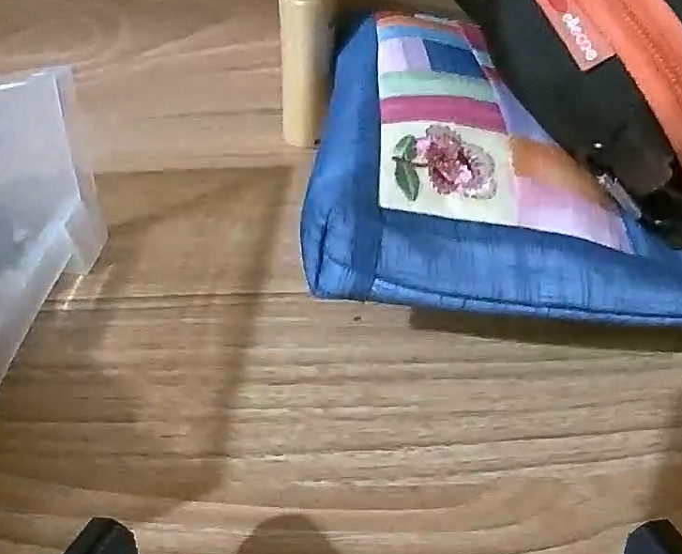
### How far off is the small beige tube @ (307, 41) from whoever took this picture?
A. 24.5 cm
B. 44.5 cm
A. 24.5 cm

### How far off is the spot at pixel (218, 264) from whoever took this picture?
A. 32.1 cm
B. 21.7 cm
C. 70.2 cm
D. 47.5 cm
B. 21.7 cm

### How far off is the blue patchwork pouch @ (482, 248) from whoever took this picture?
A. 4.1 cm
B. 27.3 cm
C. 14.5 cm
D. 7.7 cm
C. 14.5 cm

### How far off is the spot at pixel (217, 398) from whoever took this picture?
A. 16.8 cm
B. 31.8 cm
A. 16.8 cm

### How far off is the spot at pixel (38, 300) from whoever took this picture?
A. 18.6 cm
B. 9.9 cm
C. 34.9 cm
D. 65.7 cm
A. 18.6 cm

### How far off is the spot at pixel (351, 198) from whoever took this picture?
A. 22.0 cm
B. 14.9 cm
B. 14.9 cm

